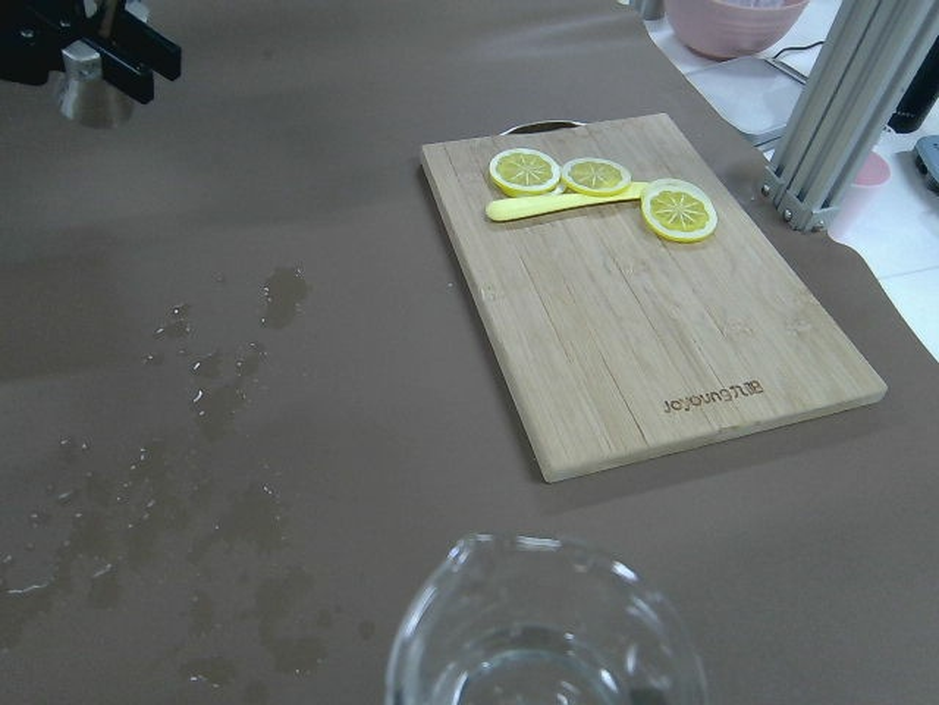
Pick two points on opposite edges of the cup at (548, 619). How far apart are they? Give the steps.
Actual size ≈ 14.7 cm
Opposite edges: (402, 619), (680, 619)
Apparent size = 680 − 402 = 278 px
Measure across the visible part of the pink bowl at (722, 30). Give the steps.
Actual size ≈ 14.4 cm
Opposite edges: (674, 29), (788, 29)
Apparent size = 788 − 674 = 114 px
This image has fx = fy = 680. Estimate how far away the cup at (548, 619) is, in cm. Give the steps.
Depth = focal length × actual size ÷ apparent size = 680 × 14.7 ÷ 278 = 36.0 cm
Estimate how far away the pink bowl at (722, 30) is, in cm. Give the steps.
Depth = focal length × actual size ÷ apparent size = 680 × 14.4 ÷ 114 = 85.9 cm
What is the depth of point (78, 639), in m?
0.34
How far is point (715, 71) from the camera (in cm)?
86.5
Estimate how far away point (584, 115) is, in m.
0.66
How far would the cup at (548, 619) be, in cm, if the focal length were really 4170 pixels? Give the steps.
Depth = focal length × actual size ÷ apparent size = 4170 × 14.7 ÷ 278 = 220.5 cm
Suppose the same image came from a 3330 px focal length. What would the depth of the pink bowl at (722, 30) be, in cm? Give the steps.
Depth = focal length × actual size ÷ apparent size = 3330 × 14.4 ÷ 114 = 420.6 cm
